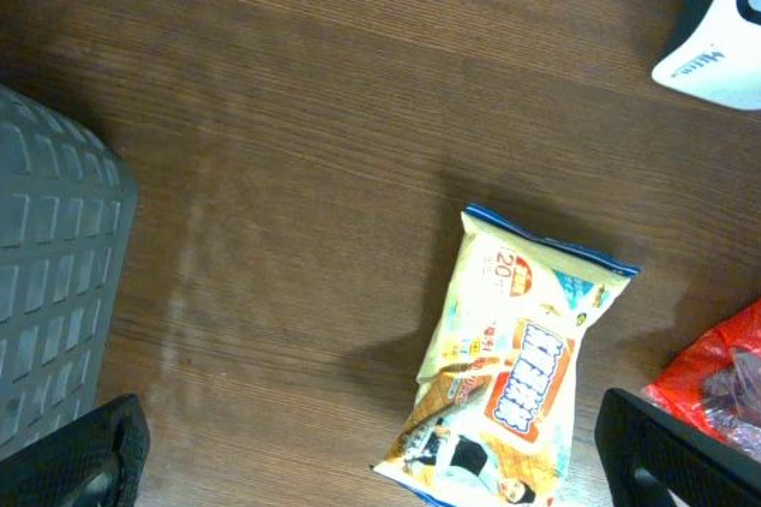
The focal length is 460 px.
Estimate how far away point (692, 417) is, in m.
0.319
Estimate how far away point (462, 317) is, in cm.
33.3
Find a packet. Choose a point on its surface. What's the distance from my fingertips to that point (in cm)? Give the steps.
Where the fingertips would meet: at (371, 417), depth ≈ 9.5 cm
Packet: at (479, 452), depth ≈ 31.2 cm
Forward = object depth − fingertip depth = 31.2 − 9.5 = 21.7 cm
Right of the fingertips ≈ 7.1 cm
Down from the fingertips ≈ 10.1 cm
Straight-line distance = √(forward² + right² + down²) = √(21.7² + 7.1² + 10.1²) = 25.0 cm
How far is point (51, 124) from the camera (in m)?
0.243
